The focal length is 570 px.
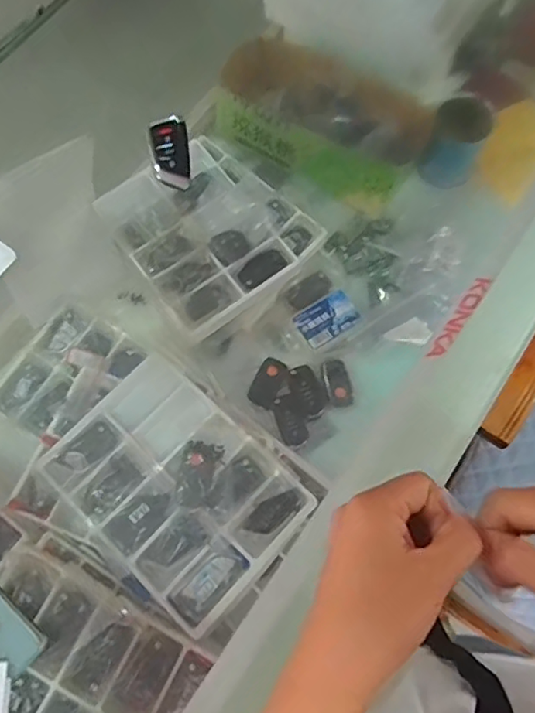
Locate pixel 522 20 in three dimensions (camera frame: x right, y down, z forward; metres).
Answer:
(0.426, -0.562, 0.939)

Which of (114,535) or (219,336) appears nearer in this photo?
(114,535)

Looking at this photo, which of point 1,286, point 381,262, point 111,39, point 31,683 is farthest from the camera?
point 111,39

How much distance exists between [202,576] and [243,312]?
1.095 ft

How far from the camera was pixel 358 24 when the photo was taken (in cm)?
77.4

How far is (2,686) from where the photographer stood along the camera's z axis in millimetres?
361

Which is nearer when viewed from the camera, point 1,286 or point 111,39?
point 1,286

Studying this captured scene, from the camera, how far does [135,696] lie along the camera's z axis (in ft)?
1.704

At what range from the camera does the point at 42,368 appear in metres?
0.735

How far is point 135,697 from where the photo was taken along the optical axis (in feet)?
1.704

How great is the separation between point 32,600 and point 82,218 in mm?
469

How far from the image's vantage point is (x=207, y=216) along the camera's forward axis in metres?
0.743

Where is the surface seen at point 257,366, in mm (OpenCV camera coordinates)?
(-14, 13, 770)

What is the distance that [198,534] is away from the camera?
56.0 cm

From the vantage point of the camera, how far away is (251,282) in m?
0.738

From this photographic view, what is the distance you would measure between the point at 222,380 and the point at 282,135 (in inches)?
13.63

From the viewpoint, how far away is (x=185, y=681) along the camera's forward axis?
528 millimetres

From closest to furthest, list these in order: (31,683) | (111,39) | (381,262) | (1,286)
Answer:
(31,683), (1,286), (381,262), (111,39)

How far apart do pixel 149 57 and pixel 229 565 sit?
0.798 m

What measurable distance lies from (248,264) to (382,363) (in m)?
0.216

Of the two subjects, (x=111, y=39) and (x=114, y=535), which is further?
(x=111, y=39)

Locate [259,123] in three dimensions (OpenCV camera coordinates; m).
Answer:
(-0.011, -0.325, 0.783)

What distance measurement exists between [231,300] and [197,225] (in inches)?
4.32
